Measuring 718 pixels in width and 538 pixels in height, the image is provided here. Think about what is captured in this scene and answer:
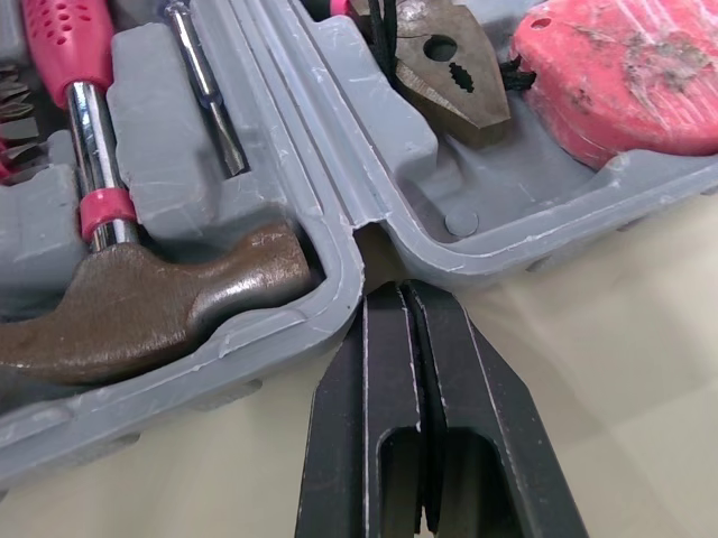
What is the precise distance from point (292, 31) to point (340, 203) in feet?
0.177

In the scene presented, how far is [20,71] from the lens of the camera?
121 millimetres

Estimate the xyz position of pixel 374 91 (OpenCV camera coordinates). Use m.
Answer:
(0.004, -0.043, 0.107)

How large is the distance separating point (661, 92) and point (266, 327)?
0.330 feet

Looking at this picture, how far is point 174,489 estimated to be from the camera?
88 mm

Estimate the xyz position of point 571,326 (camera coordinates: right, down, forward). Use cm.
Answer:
(4.9, 1.4, 10.0)

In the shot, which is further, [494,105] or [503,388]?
[494,105]

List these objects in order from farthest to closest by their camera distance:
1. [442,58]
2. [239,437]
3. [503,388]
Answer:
[442,58], [239,437], [503,388]

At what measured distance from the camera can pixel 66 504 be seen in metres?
0.086

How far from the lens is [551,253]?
8.9 centimetres

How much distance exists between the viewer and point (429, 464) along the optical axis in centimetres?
6.0

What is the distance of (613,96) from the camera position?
0.100 metres

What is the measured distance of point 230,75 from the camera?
4.43 inches

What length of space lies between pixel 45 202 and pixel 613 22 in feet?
0.464

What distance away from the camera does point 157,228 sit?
9.6 centimetres

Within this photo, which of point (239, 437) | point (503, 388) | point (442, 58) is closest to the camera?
point (503, 388)

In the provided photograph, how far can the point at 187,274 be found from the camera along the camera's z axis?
0.088 meters

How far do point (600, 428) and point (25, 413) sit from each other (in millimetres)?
113

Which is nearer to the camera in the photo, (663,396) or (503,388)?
(503,388)

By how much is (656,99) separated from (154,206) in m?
0.115

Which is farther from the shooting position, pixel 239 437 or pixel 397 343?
pixel 239 437

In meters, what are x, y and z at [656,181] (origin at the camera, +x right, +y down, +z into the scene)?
(0.061, -0.017, 0.090)
